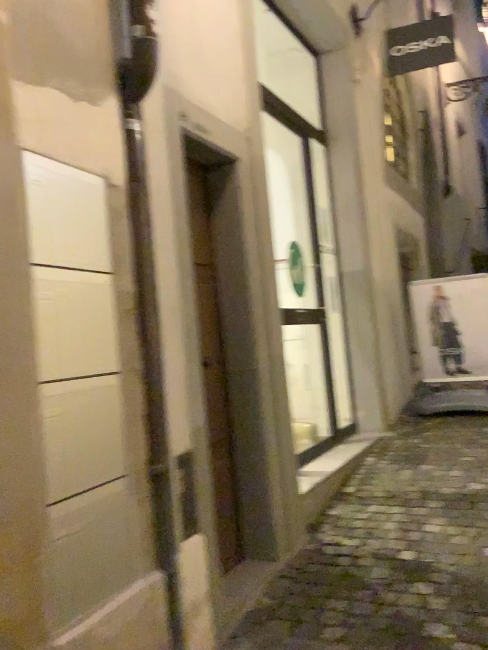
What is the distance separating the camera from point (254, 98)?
344 centimetres

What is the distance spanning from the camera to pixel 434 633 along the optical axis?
247cm

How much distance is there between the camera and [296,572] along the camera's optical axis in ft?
10.1

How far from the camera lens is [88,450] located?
196 cm

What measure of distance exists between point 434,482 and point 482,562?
1040mm

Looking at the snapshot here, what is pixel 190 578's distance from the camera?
7.79ft

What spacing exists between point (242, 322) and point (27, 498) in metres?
1.76

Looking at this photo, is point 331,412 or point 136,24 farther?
point 331,412

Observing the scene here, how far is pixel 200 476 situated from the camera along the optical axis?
2.54m

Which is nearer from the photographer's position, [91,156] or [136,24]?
[91,156]

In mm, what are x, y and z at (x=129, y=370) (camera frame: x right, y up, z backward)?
(-368, -147, -2206)

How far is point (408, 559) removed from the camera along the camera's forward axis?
3.07 meters

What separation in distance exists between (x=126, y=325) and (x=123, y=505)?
1.82ft

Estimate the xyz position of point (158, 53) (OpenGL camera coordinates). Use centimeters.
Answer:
(-32, 102, -251)

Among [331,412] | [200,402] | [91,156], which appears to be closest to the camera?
[91,156]

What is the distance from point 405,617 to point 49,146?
6.81 feet

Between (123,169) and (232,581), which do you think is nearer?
(123,169)

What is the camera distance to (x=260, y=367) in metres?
3.33

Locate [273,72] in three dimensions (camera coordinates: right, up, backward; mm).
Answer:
(210, 1768, -4691)

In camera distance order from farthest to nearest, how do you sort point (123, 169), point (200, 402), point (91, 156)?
point (200, 402)
point (123, 169)
point (91, 156)

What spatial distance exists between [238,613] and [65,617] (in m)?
1.07

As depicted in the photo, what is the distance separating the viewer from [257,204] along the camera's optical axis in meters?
3.38

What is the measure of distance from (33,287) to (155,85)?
1052 mm
